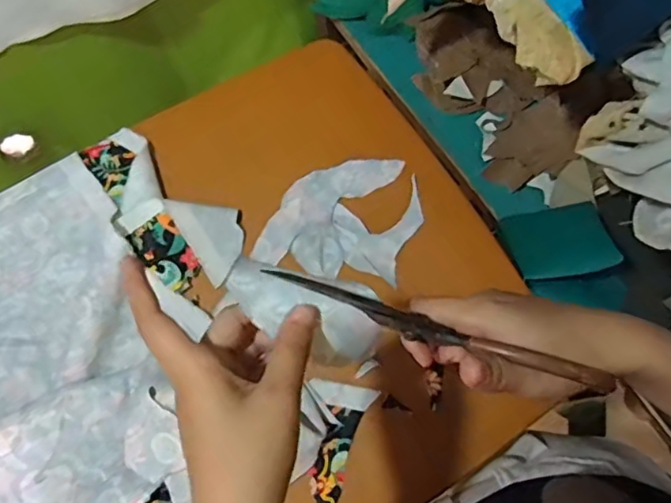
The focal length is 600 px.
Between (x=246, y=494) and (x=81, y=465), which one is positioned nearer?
(x=246, y=494)

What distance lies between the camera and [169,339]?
0.291 m

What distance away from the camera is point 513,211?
71.6 centimetres

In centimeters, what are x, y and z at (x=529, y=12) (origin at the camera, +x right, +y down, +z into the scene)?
(16.0, -19.7, 47.3)

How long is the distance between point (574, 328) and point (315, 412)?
28.8 cm

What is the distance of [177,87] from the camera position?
1011 mm

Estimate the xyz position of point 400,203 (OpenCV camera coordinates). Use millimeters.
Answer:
(68, -51, 613)

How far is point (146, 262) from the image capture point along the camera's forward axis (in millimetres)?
595

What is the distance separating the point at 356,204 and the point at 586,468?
1.036 feet

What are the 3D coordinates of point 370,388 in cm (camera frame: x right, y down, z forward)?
(3.4, 12.5, 56.1)

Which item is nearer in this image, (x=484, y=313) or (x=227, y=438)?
(x=227, y=438)

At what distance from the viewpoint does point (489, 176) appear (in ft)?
2.394

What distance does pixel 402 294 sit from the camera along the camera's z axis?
584 mm

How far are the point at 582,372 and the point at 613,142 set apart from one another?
0.886 feet

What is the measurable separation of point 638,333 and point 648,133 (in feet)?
0.695

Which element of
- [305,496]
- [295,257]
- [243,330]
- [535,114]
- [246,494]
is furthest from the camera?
[535,114]

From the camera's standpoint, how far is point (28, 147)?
976 millimetres

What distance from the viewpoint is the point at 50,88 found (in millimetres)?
914

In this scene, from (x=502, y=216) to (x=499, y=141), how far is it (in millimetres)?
95

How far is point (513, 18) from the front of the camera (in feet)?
1.608

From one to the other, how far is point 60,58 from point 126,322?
0.506 metres

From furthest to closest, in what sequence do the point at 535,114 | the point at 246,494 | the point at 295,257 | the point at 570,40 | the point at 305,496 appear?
the point at 535,114 → the point at 295,257 → the point at 305,496 → the point at 570,40 → the point at 246,494

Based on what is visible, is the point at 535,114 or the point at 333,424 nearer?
the point at 333,424
